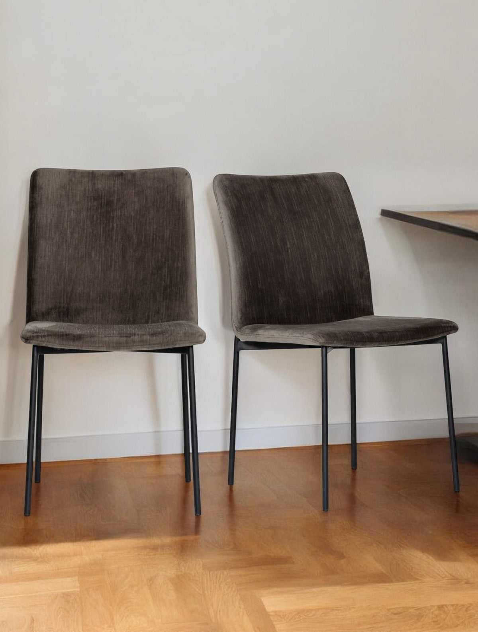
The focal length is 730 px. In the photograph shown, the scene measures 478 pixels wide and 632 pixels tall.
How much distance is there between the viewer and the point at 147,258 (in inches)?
84.8

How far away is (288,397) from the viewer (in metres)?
2.47

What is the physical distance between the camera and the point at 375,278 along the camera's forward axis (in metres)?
2.49

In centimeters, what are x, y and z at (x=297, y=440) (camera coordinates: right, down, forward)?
(20, 42, 247)

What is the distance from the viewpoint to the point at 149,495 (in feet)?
6.57

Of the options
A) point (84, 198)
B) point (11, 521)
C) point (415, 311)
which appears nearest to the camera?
point (11, 521)

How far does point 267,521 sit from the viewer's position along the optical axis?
1.81 metres

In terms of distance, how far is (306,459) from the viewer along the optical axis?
92.4 inches

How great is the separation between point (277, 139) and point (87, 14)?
27.6 inches

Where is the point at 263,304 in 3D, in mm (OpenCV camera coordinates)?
(73, -35, 2152)

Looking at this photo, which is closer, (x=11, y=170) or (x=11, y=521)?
(x=11, y=521)

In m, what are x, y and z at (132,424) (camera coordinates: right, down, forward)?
(-0.35, 0.35, 2.36)

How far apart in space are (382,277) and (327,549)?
1.13 metres

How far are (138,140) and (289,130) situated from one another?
0.50 metres

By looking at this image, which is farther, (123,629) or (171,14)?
(171,14)

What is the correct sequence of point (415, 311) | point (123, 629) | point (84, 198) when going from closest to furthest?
point (123, 629) → point (84, 198) → point (415, 311)

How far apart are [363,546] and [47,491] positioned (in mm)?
908

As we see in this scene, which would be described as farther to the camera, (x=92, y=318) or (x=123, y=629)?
(x=92, y=318)

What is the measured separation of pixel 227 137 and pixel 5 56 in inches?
28.0

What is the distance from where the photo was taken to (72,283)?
2.11 m

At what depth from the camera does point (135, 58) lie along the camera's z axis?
2264mm

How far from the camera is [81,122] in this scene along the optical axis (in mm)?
2246

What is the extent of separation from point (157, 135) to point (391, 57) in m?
0.84
